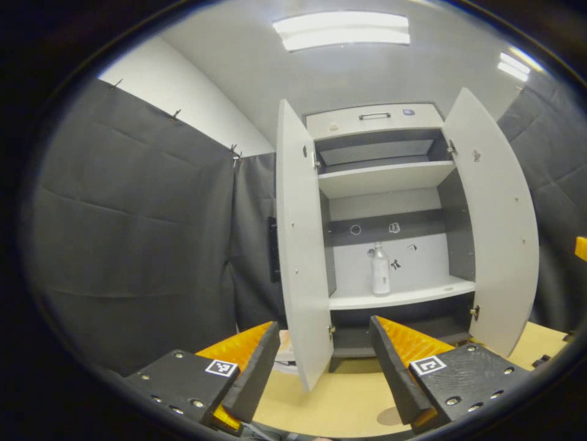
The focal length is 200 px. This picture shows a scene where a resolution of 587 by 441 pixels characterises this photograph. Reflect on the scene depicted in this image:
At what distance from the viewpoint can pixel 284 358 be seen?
590mm

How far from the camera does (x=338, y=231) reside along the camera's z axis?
862mm

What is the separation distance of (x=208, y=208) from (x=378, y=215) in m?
0.981

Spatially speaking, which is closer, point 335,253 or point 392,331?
point 392,331

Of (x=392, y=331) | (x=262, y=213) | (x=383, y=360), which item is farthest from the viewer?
(x=262, y=213)

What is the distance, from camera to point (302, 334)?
321 millimetres

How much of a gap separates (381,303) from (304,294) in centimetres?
31.1

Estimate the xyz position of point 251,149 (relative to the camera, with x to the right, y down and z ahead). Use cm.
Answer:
(-60.3, -110.5, 251.6)

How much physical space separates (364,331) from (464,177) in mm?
741

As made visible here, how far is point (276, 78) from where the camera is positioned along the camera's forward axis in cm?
176.8

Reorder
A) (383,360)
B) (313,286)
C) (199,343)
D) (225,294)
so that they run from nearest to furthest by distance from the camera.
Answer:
(383,360) < (313,286) < (199,343) < (225,294)

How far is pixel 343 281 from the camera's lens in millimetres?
815

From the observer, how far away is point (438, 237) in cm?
68.5

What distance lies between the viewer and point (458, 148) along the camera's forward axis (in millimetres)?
416

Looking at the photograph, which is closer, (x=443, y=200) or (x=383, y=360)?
(x=383, y=360)

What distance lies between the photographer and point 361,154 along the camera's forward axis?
2.526ft

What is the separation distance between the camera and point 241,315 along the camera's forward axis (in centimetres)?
110.4

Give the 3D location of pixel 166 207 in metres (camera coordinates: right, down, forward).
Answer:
(-0.673, -0.080, 0.868)

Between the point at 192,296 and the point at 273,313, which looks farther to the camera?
the point at 273,313

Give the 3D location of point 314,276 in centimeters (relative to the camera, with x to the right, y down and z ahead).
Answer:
(4.9, 15.4, 45.3)

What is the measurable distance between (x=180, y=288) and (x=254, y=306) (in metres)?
0.490

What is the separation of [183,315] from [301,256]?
2.705ft

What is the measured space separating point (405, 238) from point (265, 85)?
8.169 feet
